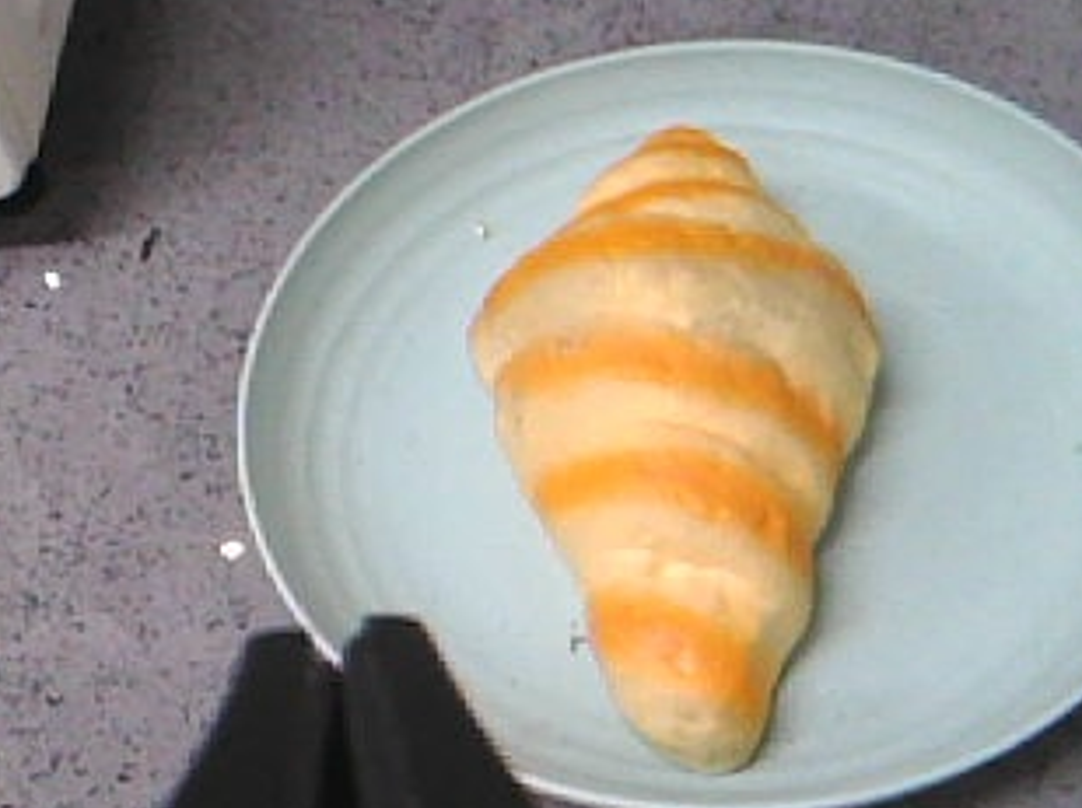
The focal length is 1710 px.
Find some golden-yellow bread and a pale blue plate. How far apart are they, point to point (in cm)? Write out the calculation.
Golden-yellow bread: pixel (674, 358), depth ~ 33.7 cm
Pale blue plate: pixel (1031, 491), depth ~ 35.0 cm
Gap in the image plane ~ 8.0 cm
Depth gap = 35.0 - 33.7 = 1.3 cm
Distance = sqrt(gap in the image plane**2 + depth gap**2) = sqrt(8.0**2 + 1.3**2) = 8.1 cm
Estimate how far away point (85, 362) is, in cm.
43.2
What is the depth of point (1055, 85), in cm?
42.7
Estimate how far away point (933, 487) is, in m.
0.356
